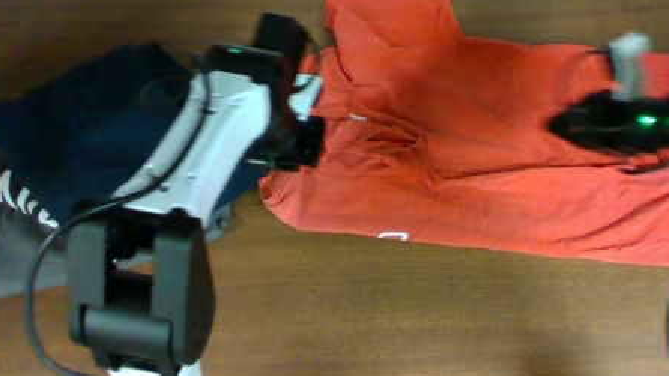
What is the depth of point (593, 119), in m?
0.77
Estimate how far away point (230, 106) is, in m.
0.59
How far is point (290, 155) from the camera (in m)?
0.81
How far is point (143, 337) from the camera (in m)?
0.50
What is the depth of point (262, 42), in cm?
71.7
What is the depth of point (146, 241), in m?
0.52
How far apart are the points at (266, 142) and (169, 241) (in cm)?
29.7
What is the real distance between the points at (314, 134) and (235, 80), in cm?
20.7
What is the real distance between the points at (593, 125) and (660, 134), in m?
0.07
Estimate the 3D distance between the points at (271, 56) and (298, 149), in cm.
18.2
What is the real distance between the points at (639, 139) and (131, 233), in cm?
52.4
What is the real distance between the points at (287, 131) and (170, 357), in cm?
31.3
